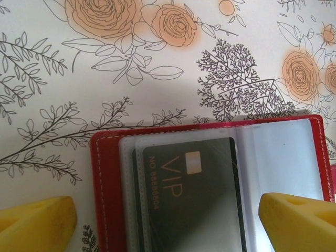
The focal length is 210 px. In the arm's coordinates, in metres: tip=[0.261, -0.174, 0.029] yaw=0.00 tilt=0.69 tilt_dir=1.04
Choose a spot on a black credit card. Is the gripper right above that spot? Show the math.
Black credit card: at (191, 199)
Where the gripper would land: (168, 198)
Error right in the image ≈ 0.012 m
Error up in the image ≈ -0.002 m
Image right, in the arm's axes = (cos(yaw), sin(yaw)) = (cos(0.00), sin(0.00)) = (1.000, 0.000)
Image up, in the arm's axes = (-sin(yaw), cos(yaw)) = (0.000, 1.000)
Move = error right · image right + error up · image up = 0.012 · (1.000, 0.000) + (-0.002) · (0.000, 1.000) = (0.012, -0.002) m
Target = tip + move = (0.261, -0.174) + (0.012, -0.002) = (0.273, -0.176) m
Length of the move = √(0.012² + (-0.002)²) = 0.012 m
Lined up (within 0.02 m)? 0.012 < 0.02, so yes
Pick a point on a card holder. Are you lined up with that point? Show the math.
Card holder: at (102, 179)
Where the gripper would land: (168, 198)
Error right in the image ≈ -0.031 m
Error up in the image ≈ 0.010 m
Image right, in the arm's axes = (cos(yaw), sin(yaw)) = (cos(0.00), sin(0.00)) = (1.000, 0.000)
Image up, in the arm's axes = (-sin(yaw), cos(yaw)) = (0.000, 1.000)
Move = error right · image right + error up · image up = -0.031 · (1.000, 0.000) + 0.010 · (0.000, 1.000) = (-0.031, 0.010) m
Target = tip + move = (0.261, -0.174) + (-0.031, 0.010) = (0.230, -0.164) m
Length of the move = √((-0.031)² + 0.010²) = 0.033 m
Lined up (within 0.02 m)? 0.033 ≥ 0.02, so no
